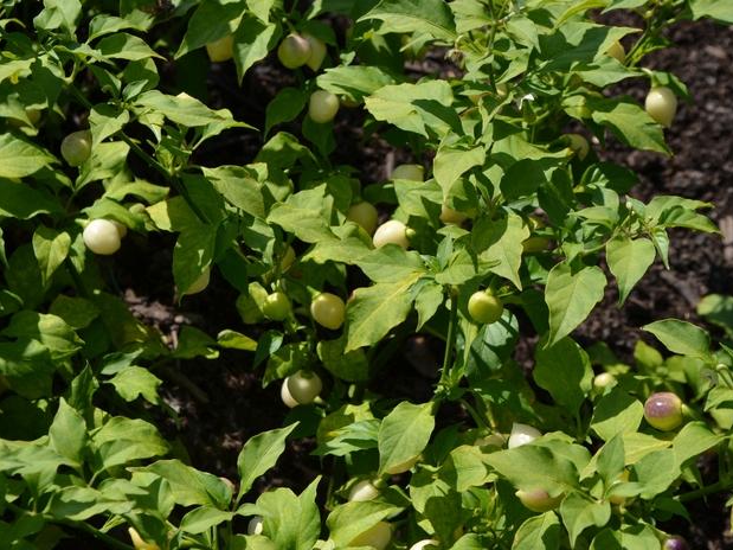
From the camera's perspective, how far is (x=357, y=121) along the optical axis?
4.52 meters

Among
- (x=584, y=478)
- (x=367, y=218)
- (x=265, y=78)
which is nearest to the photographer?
(x=584, y=478)

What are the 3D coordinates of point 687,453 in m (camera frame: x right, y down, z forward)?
(0.74, 0.41, 2.62)

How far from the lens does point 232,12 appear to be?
10.7ft

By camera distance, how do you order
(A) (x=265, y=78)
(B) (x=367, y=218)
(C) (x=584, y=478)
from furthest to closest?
(A) (x=265, y=78), (B) (x=367, y=218), (C) (x=584, y=478)

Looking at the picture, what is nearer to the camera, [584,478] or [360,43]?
[584,478]

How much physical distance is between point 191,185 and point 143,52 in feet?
1.21

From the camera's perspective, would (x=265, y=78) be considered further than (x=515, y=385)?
Yes

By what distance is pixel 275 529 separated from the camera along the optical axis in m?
2.59

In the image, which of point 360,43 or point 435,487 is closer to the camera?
point 435,487

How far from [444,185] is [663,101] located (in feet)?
4.09

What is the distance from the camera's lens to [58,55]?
9.77 ft

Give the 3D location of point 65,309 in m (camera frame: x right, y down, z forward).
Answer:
(-0.86, 0.10, 3.25)

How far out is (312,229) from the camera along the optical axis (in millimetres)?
2977

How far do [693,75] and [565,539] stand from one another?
8.43 ft

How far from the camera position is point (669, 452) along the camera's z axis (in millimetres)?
2484

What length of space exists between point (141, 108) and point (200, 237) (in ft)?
1.26

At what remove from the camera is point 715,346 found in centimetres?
416

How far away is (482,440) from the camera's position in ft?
10.2

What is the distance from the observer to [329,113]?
138 inches

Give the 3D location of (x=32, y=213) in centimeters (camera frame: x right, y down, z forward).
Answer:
(-90, -16, 305)

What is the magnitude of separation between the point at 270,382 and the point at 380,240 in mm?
617

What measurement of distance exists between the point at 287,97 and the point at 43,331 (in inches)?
42.1
